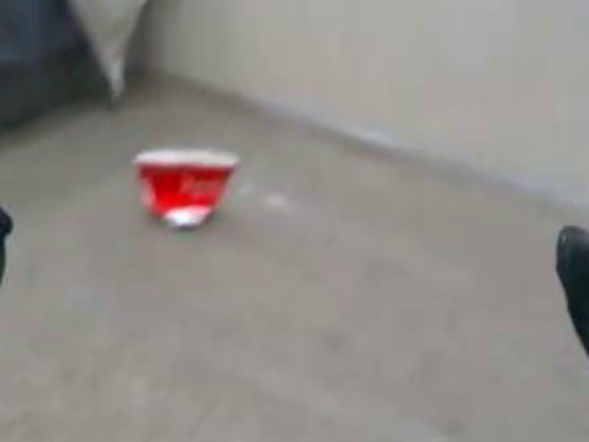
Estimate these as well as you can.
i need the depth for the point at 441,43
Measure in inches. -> Close to 54.6 inches.
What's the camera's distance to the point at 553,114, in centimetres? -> About 135.3 centimetres.
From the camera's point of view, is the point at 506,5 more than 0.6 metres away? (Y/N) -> Y
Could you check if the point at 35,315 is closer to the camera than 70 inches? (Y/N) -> Y
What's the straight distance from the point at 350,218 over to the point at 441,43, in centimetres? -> It's about 43.8 centimetres.
